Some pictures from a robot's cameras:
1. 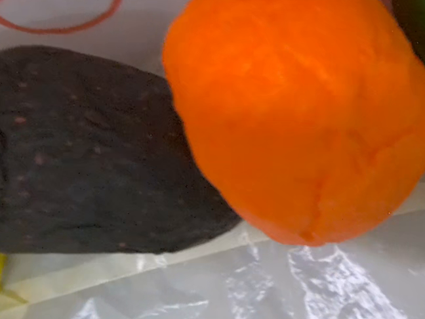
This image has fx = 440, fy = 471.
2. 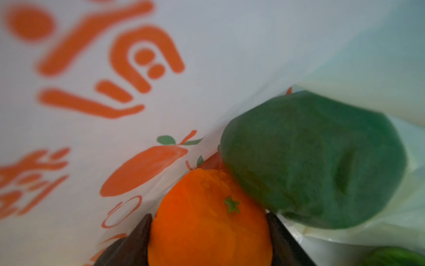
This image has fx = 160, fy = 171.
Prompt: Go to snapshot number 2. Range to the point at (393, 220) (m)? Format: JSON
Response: {"answer_m": 0.107}

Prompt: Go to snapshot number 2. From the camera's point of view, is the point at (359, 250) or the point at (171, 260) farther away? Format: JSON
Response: {"answer": "point at (359, 250)"}

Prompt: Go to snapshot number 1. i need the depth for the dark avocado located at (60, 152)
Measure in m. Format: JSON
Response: {"answer_m": 0.129}

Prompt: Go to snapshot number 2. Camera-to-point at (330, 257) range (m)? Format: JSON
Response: {"answer_m": 0.116}

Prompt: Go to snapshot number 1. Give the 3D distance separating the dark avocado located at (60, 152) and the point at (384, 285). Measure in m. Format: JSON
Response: {"answer_m": 0.107}

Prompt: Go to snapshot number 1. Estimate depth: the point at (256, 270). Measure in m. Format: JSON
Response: {"answer_m": 0.160}

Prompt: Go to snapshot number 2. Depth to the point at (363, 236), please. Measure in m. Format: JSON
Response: {"answer_m": 0.111}

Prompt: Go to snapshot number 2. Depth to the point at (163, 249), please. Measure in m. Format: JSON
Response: {"answer_m": 0.073}

